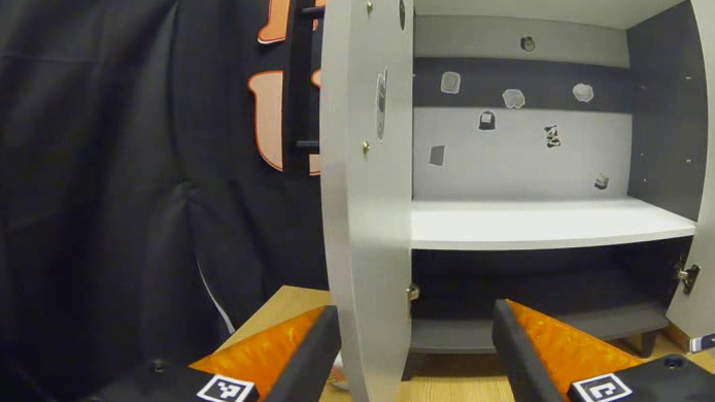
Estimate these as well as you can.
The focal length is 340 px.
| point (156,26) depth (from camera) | 75.0 centimetres. |
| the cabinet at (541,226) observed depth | 42.0 centimetres. |
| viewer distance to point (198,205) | 87.1 centimetres. |
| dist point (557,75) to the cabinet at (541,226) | 35.0 centimetres. |
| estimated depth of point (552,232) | 39.1 centimetres. |
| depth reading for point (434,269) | 67.3 centimetres. |
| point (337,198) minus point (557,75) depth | -33.9 centimetres. |
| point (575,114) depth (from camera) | 51.8 centimetres. |
